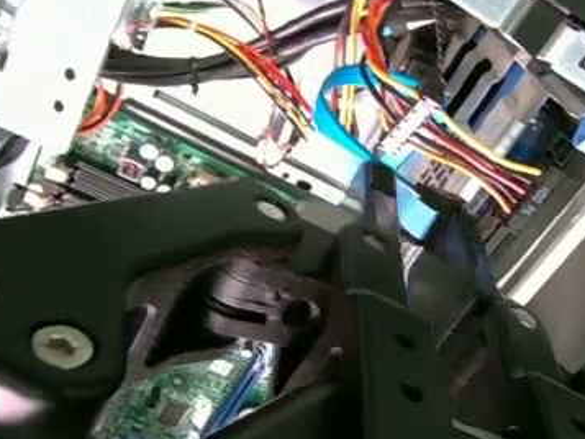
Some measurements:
How far is the spot at pixel (10,169) from where the picture was taken? [centimeters] Reply in plain English.
Around 36.3cm.
From the camera, how far is the spot at pixel (71,408)? [centimeters] Reply in plain English.
Depth: 6.7cm.
How far does the spot at pixel (497,28) lie from the point of view of this shot? [centimeters] Reply in plain English.
The depth is 16.4cm.
From the spot at pixel (10,169), how far is the spot at pixel (172,105)? [centimeters] Reply in plain English.
approx 9.4cm
dist the spot at pixel (71,408) to the spot at pixel (302,333)? [centimeters] Reply in plain English.
5.2cm or so.
